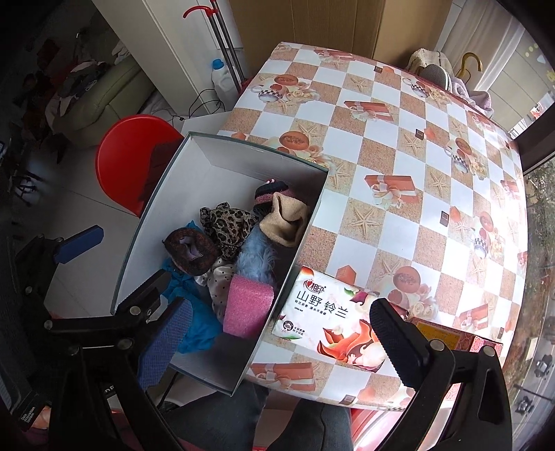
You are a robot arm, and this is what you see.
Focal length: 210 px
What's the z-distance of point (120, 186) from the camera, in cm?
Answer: Roughly 54.0 cm from the viewpoint.
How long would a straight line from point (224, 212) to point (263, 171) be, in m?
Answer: I'd say 0.092 m.
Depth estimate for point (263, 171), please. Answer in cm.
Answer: Point (263, 171) sits about 30.5 cm away.
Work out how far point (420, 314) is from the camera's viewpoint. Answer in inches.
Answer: Roughly 10.9 in.
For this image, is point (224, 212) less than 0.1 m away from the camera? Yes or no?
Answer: no
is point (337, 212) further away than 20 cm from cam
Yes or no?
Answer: yes
